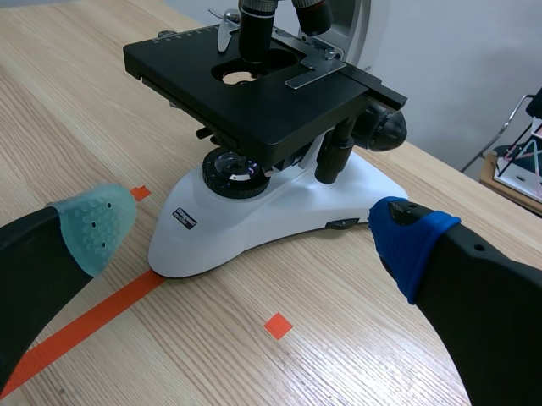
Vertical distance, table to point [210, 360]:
0.0 centimeters
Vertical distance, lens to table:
29.2 centimeters
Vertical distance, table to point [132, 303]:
0.0 centimeters
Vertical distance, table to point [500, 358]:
22.9 centimeters
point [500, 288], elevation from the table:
23.9 centimeters
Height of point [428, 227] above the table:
23.0 centimeters
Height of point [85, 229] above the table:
20.7 centimeters
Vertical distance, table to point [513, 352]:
23.3 centimeters
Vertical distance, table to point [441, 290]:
22.2 centimeters
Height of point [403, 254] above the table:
21.6 centimeters
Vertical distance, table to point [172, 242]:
4.6 centimeters
